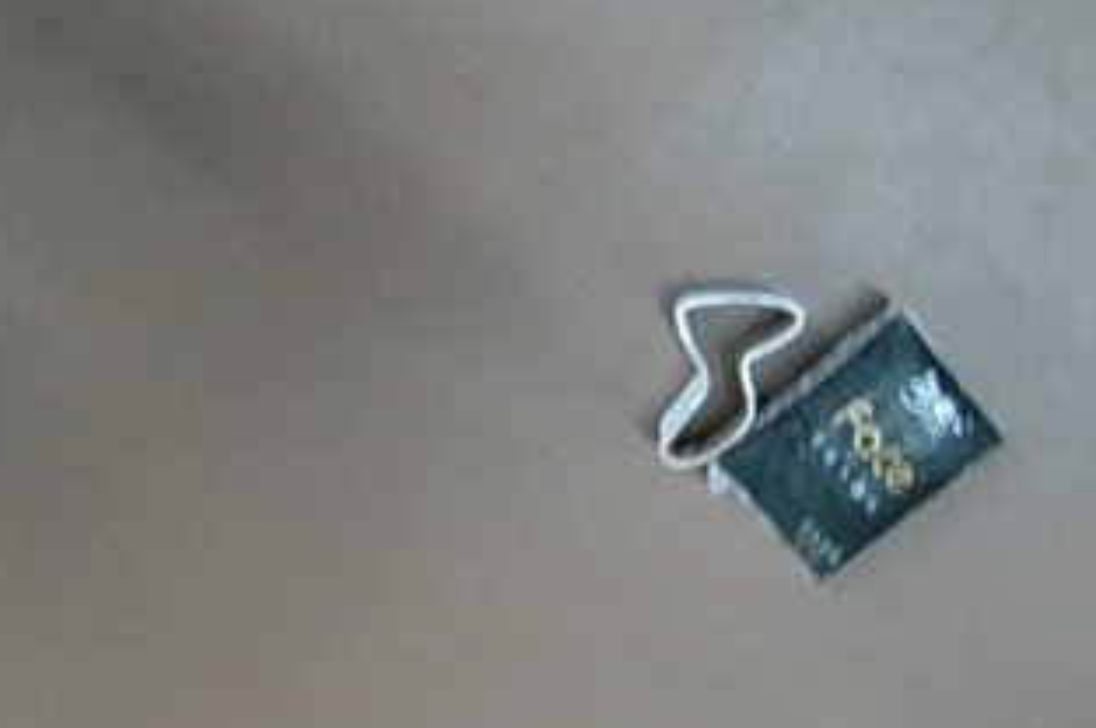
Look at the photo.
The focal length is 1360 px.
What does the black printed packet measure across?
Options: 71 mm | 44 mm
71 mm
